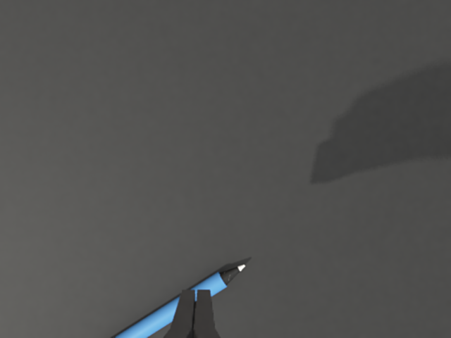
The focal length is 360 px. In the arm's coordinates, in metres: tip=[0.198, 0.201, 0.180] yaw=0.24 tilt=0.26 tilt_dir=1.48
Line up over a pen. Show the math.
Pen: pixel (169, 308)
Where the gripper would land: (194, 241)
Gap right in the image ~ -0.015 m
Gap up in the image ~ -0.035 m
Image right, in the arm's axes = (cos(yaw), sin(yaw)) = (cos(0.24), sin(0.24)) = (0.971, 0.238)
Image up, in the arm's axes = (-sin(yaw), cos(yaw)) = (-0.238, 0.971)
Move = gap right * image right + gap up * image up = -0.015 * (0.971, 0.238) + (-0.035) * (-0.238, 0.971) = (-0.006, -0.038) m
Target = tip + move = (0.198, 0.201) + (-0.006, -0.038) = (0.192, 0.163) m
Distance to move = sqrt((-0.006)**2 + (-0.038)**2) = 0.038 m
Lined up before the move (within 0.02 m)? 0.038 >= 0.02, so no
